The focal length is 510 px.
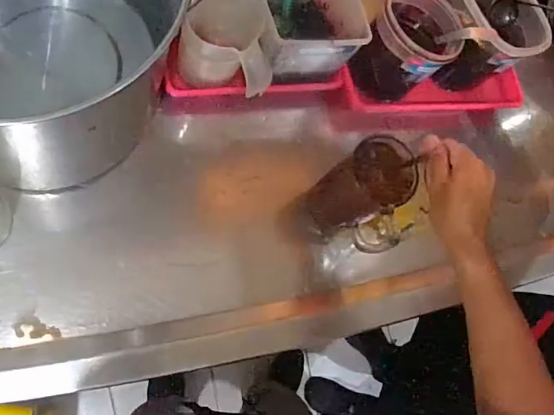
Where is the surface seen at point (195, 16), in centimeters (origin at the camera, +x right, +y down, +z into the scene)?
(-10.4, -25.5, 63.3)

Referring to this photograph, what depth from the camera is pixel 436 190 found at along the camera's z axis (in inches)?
19.83

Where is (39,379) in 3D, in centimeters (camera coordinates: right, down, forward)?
(-29.7, 21.5, 56.0)

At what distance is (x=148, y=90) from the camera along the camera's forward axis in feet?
2.001

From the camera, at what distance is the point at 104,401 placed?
127.8 centimetres

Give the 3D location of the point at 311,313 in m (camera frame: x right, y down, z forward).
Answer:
(0.051, 0.153, 0.722)

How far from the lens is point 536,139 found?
86.0 centimetres

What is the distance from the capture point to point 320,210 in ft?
2.233

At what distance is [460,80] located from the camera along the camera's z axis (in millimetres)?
819

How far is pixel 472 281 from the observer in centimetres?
46.3

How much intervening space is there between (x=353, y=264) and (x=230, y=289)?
0.578ft

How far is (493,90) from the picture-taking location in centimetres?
83.6

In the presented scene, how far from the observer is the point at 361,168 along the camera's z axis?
1.857 feet
